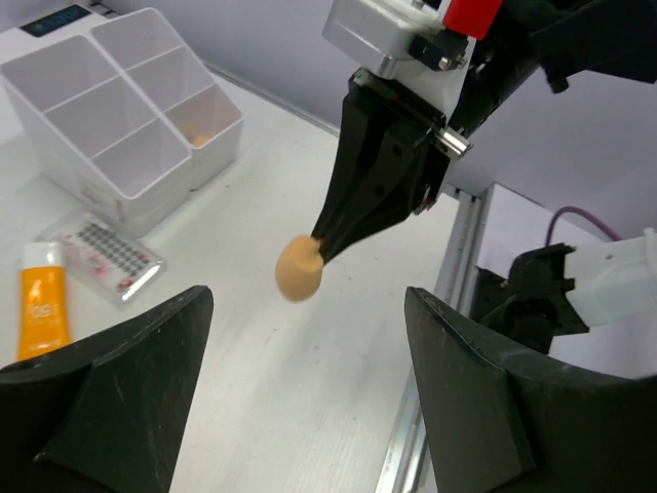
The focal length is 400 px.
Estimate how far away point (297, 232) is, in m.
0.511
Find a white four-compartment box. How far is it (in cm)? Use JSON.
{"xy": [114, 114], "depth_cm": 43.8}
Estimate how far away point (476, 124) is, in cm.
26.0
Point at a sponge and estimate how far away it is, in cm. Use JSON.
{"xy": [300, 269], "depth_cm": 27.0}
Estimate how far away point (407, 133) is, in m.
0.215
